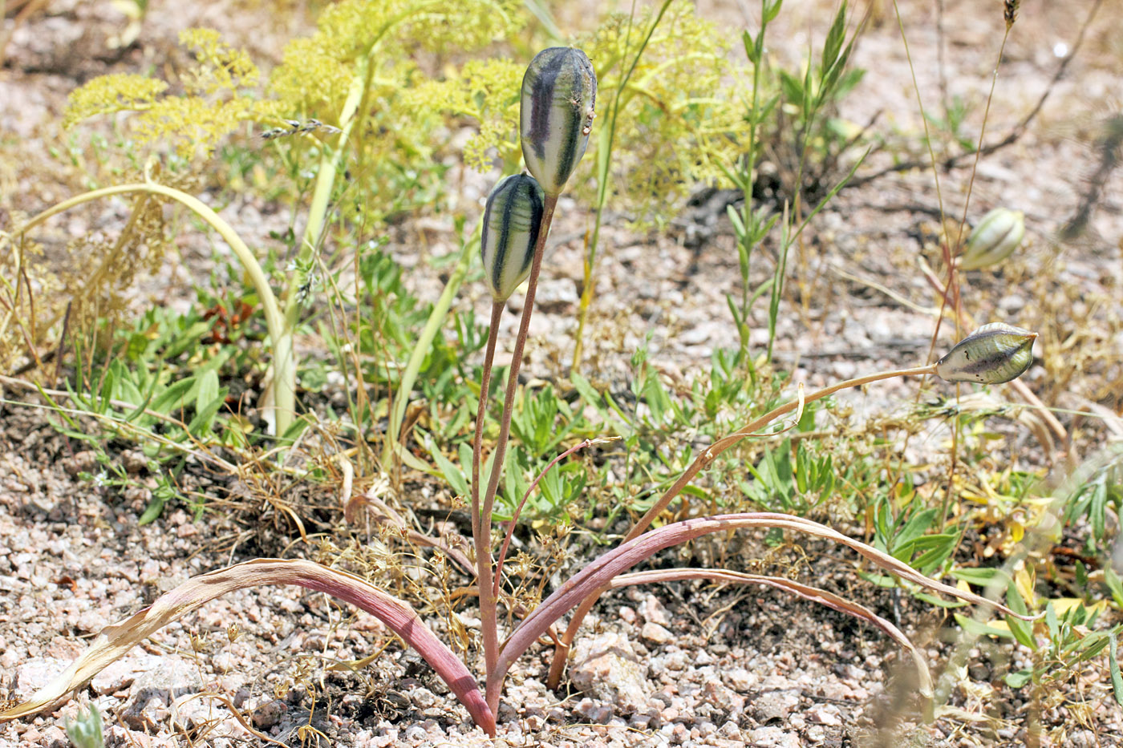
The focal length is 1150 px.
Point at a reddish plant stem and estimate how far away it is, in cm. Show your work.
Location: (500, 454)
Edges: (486, 673), (547, 198)
Size in pixels = sqrt((547 - 486)^2 + (673 - 198)^2) = 479 px
Actual size: about 10.4 cm
Distance from the camera = focal length * actual size / size in pixels = 1150 * 10.4 / 479 = 25.0 cm
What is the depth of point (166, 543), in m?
0.323
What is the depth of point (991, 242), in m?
0.347
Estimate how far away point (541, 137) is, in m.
0.206
